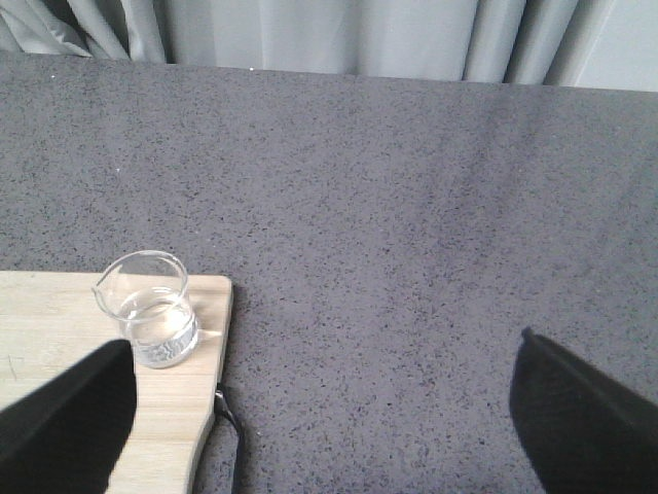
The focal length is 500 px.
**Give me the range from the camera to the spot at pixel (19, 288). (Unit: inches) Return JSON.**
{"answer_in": 13.7}

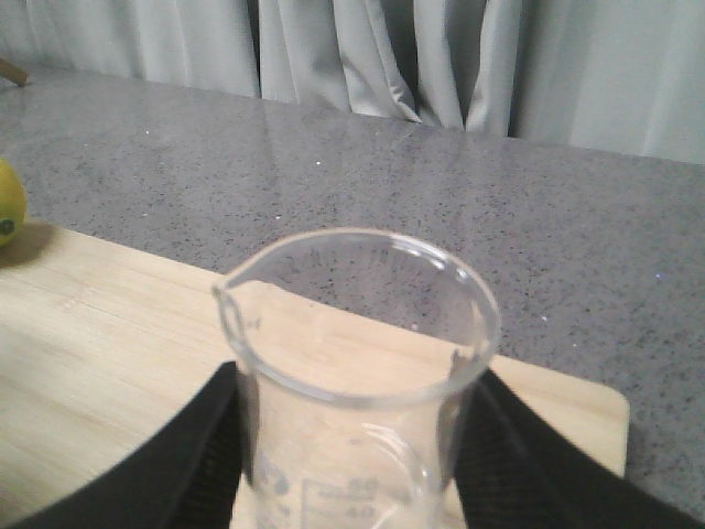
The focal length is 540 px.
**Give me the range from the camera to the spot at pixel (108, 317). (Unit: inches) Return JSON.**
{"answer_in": 9.7}

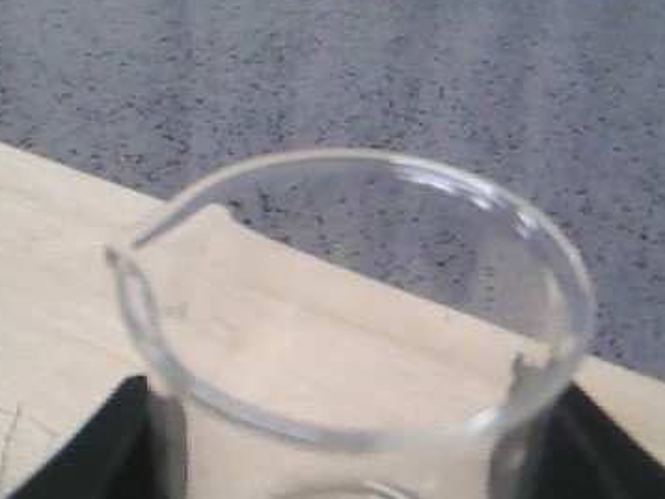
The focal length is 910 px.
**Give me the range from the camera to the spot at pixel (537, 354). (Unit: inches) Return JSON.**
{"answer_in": 4.4}

